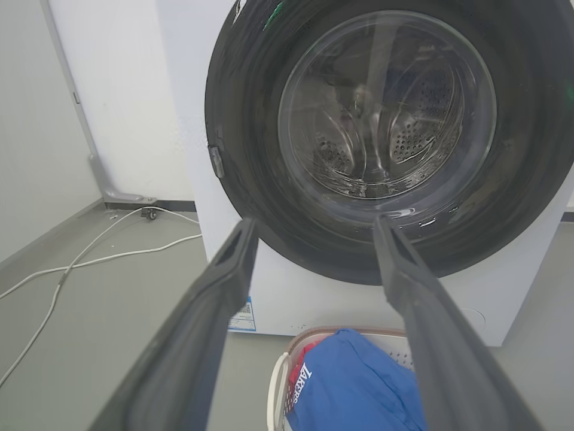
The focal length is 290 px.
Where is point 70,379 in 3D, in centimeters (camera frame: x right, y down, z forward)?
(-45.5, 34.5, 66.1)

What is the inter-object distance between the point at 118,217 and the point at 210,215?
0.909 meters

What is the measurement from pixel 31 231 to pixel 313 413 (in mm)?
1033

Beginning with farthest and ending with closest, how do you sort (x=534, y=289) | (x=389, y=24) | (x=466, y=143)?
(x=534, y=289) → (x=466, y=143) → (x=389, y=24)

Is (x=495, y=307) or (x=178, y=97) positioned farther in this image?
(x=495, y=307)

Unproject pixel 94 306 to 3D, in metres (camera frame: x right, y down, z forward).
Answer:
(-0.515, 0.243, 0.846)

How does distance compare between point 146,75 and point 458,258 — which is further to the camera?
point 146,75

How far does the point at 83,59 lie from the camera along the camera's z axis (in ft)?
3.384

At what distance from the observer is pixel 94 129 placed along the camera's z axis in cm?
115.9

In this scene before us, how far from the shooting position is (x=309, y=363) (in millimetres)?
485

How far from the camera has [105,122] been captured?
3.726 feet

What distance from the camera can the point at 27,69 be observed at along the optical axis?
36.68 inches

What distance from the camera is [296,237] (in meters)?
0.479

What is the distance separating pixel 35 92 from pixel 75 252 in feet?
1.721

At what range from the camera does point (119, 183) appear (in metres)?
1.256

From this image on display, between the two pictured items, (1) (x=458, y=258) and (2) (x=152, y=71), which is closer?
(1) (x=458, y=258)

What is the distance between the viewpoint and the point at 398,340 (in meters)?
0.508

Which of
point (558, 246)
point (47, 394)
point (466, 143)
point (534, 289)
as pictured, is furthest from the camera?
point (558, 246)

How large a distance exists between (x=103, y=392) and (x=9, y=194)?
679 mm

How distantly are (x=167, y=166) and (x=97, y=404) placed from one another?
811 mm

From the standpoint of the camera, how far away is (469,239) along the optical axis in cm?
41.5

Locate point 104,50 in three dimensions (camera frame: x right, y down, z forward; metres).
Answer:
(-0.601, -0.545, 1.003)

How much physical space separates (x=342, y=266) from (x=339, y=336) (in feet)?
0.403
